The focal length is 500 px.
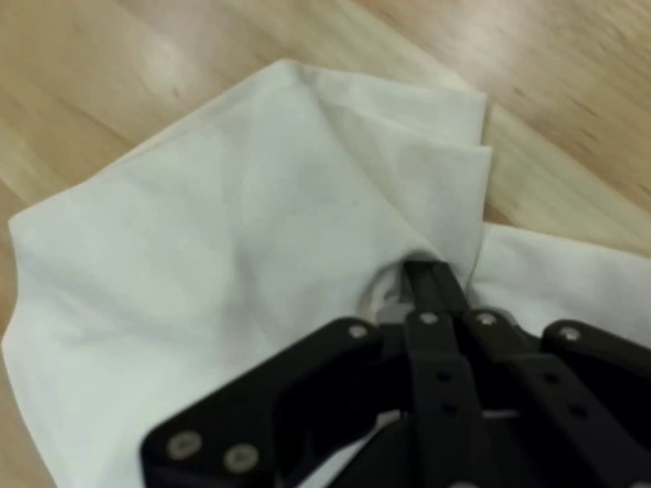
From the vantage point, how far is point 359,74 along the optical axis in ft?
0.570

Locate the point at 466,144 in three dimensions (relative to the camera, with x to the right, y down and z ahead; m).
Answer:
(0.047, -0.033, 0.164)

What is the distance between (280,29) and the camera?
0.182 metres

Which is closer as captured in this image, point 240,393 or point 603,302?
point 240,393

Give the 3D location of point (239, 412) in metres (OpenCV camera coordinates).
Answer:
(-0.016, 0.031, 0.091)

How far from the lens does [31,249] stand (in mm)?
214

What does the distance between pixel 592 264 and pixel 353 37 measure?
0.109 m

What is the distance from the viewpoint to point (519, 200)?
6.38 inches

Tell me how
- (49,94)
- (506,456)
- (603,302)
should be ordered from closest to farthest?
(506,456)
(603,302)
(49,94)

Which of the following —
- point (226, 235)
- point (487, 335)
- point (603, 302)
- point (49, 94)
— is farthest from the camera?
point (49, 94)

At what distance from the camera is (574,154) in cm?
15.4

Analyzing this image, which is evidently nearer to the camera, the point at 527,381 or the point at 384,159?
the point at 527,381

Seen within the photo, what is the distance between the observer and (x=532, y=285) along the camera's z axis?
16.1cm

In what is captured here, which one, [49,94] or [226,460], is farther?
[49,94]

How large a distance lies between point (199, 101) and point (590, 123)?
142 mm

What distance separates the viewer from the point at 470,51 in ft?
0.524

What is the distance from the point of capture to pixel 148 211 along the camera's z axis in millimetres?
202

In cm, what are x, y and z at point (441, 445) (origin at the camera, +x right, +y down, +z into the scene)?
(1.8, 3.1, 7.5)

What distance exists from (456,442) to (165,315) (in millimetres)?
151

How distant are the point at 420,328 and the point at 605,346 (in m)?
0.042

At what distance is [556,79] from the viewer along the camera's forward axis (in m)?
0.153

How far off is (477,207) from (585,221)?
0.034m

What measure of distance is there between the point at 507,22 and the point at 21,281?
21.7 centimetres
